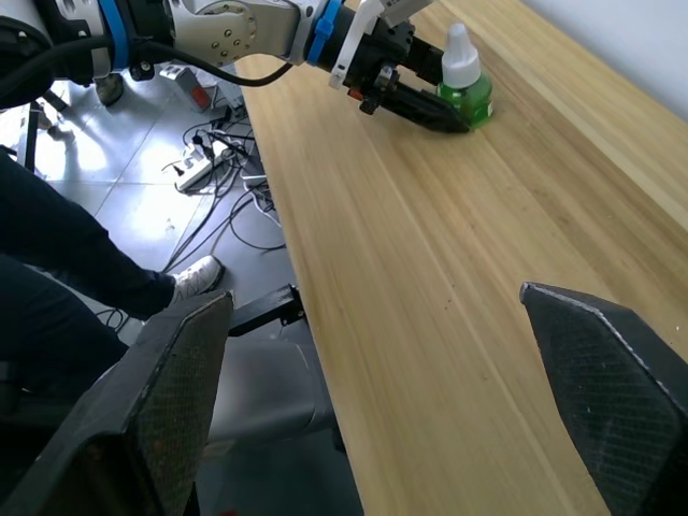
From end to end, how long is the bottle?
Answer:
6.5 cm
How far from the camera would you say the white cap is?
Answer:
30.9 cm
How much jaw opening does the bottle require?
Answer:
3.5 cm
Judging by the image, how wide do you think the white cap is?
Answer:
2.5 cm
